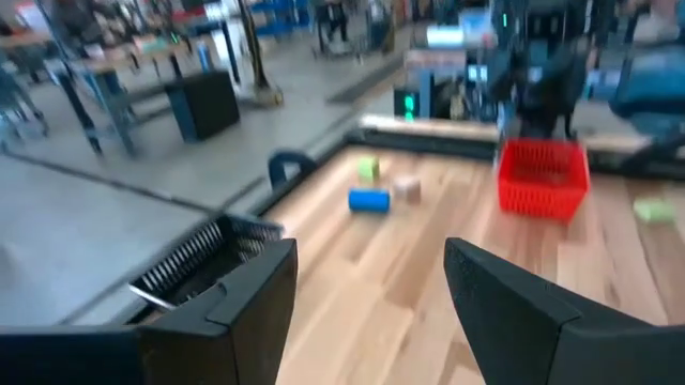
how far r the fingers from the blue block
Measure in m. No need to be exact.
about 0.43m

